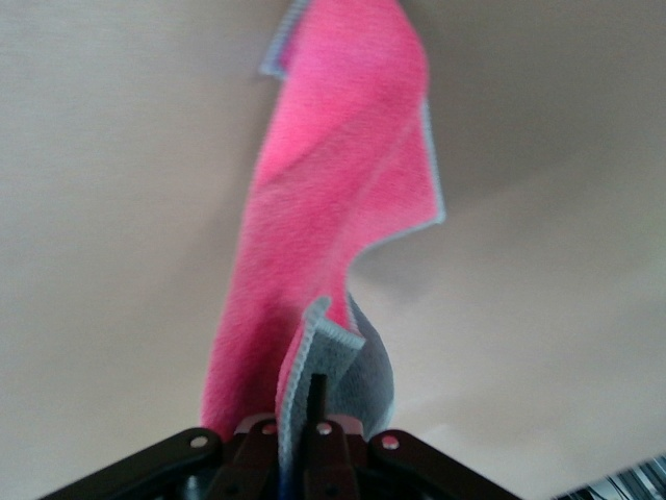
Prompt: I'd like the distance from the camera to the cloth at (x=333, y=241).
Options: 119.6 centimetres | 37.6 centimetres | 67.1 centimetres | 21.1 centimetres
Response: 21.1 centimetres

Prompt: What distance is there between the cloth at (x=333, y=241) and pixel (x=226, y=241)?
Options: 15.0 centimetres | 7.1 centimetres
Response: 7.1 centimetres

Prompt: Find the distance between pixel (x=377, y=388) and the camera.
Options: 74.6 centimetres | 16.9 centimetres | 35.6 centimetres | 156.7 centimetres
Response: 16.9 centimetres

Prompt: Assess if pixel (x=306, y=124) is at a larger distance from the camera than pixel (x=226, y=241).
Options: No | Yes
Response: No

